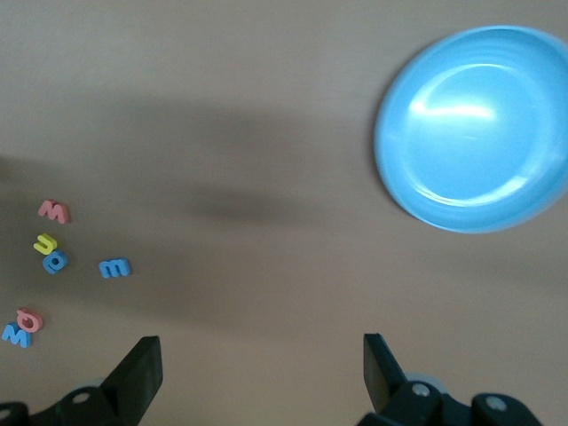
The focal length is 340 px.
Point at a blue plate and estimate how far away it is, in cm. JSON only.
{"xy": [475, 129], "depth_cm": 35.0}
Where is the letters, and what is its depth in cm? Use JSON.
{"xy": [115, 268], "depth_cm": 44.8}
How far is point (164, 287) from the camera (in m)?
0.453
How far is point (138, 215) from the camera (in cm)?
42.6
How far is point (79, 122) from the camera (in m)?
0.399
